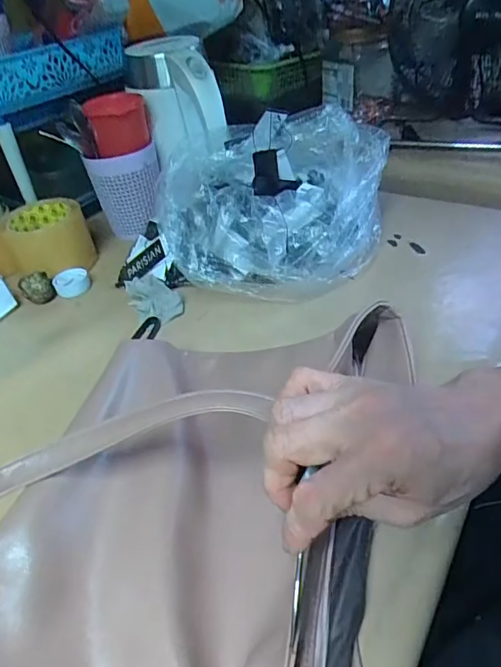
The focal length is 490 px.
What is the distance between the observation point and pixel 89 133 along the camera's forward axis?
0.671m

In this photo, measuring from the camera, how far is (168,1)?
31.81 inches

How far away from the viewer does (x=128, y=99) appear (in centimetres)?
64.1

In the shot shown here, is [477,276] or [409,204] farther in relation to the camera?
[409,204]

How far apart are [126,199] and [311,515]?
21.36 inches

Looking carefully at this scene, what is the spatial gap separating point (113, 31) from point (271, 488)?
2.377 ft

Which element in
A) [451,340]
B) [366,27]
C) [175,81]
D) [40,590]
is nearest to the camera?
[40,590]

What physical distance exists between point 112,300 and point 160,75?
12.22 inches

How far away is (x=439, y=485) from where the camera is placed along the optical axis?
22.8cm

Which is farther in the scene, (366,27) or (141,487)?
(366,27)

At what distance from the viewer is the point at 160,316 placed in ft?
1.761

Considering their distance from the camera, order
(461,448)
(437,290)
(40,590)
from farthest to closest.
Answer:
(437,290), (40,590), (461,448)

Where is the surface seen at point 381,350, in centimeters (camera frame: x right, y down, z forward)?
(10.3, 1.3, 38.7)

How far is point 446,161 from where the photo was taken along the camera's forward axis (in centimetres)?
85.8

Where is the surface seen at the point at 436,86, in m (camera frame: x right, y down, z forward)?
(0.349, -0.464, 0.925)

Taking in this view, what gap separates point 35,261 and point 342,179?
397 mm

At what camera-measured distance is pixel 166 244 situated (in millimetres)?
554

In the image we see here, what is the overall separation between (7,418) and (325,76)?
3.012 feet

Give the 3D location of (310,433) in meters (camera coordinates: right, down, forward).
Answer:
(0.029, 0.048, 0.235)

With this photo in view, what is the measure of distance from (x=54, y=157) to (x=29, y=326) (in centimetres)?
32.1

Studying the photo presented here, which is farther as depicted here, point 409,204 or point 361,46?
point 361,46

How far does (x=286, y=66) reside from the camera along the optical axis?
39.60 inches

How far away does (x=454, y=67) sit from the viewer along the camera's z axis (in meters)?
0.884
